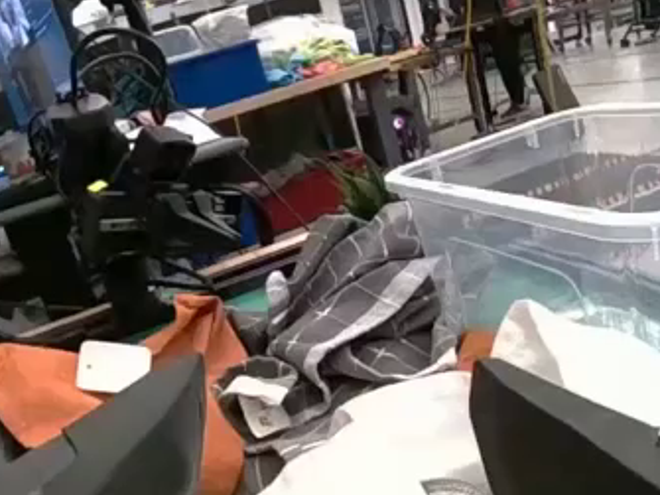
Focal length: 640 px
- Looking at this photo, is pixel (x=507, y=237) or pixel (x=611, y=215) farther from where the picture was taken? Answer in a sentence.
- Comparing pixel (x=507, y=237) with pixel (x=611, y=215), the object at greater depth is pixel (x=507, y=237).
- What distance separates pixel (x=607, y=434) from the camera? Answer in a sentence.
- The camera is separated from pixel (x=607, y=434) by 0.076 meters.
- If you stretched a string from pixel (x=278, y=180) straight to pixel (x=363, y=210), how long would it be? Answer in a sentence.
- Taking depth into account, pixel (x=278, y=180) and pixel (x=363, y=210) are 2.151 meters apart.
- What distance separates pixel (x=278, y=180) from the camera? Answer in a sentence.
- The distance between the lens and pixel (x=278, y=180) is 2.849 meters.
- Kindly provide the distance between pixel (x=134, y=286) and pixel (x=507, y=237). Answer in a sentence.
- In the real scene, pixel (x=134, y=286) and pixel (x=507, y=237) are separated by 0.489 meters, point to point.
